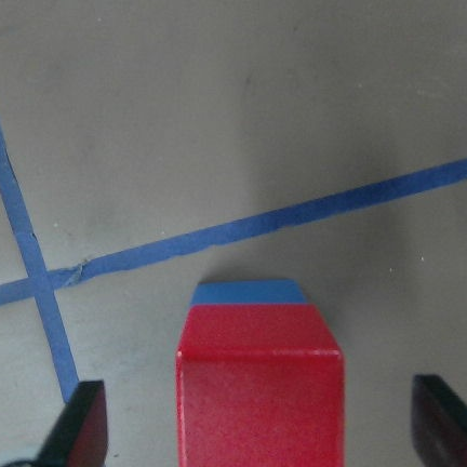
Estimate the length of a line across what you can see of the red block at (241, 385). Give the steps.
True size: about 4.8 cm
Endpoints: (176, 385), (343, 385)
Apparent size = 343 - 176 = 167 px
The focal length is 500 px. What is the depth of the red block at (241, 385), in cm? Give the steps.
Distance = focal length * true size / apparent size = 500 * 4.8 / 167 = 14.4 cm
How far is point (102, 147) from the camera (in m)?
0.237
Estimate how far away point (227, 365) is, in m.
0.146
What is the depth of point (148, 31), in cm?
23.2
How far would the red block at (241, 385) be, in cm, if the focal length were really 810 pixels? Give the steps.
Distance = focal length * true size / apparent size = 810 * 4.8 / 167 = 23.3 cm
